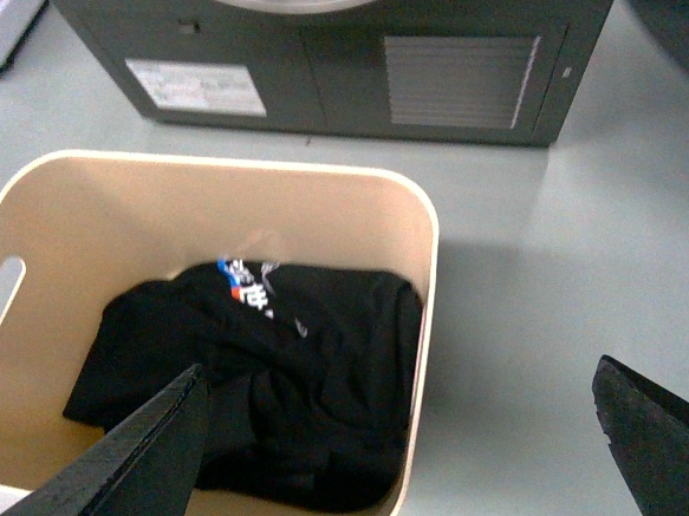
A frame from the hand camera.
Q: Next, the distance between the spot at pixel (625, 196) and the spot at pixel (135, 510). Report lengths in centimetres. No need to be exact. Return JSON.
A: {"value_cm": 62}
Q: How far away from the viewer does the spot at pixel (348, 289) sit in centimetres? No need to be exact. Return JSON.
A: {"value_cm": 48}
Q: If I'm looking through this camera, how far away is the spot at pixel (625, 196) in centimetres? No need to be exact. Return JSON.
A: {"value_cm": 56}
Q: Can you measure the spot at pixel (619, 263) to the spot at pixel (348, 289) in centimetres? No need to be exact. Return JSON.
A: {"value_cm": 31}
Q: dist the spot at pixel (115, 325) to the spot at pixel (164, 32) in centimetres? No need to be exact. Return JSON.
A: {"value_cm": 33}
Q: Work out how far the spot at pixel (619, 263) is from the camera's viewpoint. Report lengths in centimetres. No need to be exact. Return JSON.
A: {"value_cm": 53}
